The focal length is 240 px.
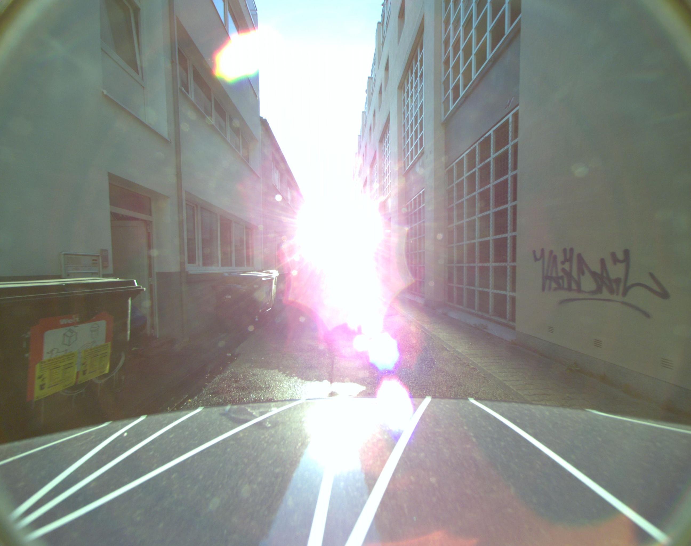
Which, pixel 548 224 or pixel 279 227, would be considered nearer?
pixel 548 224

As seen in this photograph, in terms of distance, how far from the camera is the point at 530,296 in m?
3.94

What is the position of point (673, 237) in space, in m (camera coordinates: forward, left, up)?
(2.27, -3.05, 0.36)

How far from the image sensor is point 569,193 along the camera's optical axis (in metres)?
3.23

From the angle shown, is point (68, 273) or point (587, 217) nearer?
point (68, 273)

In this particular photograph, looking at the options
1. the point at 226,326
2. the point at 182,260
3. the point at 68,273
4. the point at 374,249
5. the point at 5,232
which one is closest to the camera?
the point at 5,232

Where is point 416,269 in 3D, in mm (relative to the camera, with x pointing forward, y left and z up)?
(10770, -3075, 267)

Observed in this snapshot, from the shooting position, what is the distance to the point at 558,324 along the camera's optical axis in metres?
3.42

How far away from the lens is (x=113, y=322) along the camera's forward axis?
238 cm

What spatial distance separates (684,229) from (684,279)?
449 millimetres

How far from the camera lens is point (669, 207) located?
2272mm

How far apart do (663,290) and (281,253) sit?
12.8 m

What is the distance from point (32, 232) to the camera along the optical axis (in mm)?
2435

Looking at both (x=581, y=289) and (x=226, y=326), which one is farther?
(x=226, y=326)

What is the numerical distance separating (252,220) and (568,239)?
835cm

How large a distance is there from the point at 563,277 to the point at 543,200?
3.93 feet

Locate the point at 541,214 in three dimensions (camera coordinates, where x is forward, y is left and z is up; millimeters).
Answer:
(3691, -2959, 936)

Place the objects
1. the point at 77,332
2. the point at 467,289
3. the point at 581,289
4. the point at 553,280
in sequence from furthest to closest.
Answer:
the point at 467,289
the point at 553,280
the point at 581,289
the point at 77,332

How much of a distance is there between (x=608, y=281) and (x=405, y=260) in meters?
9.36

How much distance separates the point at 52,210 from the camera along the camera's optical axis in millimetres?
2596

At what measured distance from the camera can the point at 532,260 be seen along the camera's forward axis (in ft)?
12.8

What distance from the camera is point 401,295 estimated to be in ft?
40.2

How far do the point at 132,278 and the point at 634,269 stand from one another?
6940 millimetres
